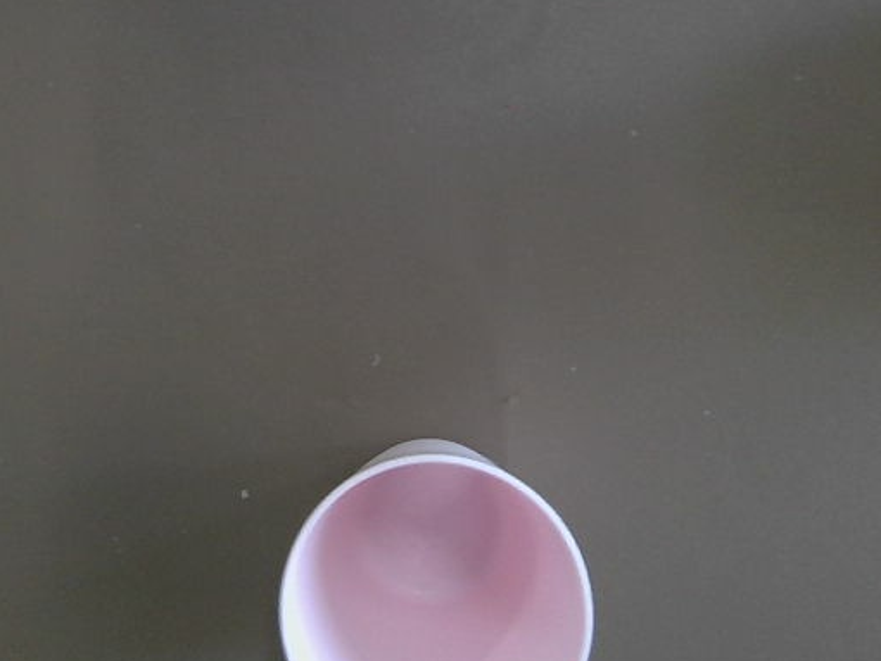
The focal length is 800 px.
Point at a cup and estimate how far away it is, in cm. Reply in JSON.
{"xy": [432, 573], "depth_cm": 27.6}
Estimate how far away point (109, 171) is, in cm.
28.9
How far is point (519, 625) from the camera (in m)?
0.231
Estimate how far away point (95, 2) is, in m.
0.292
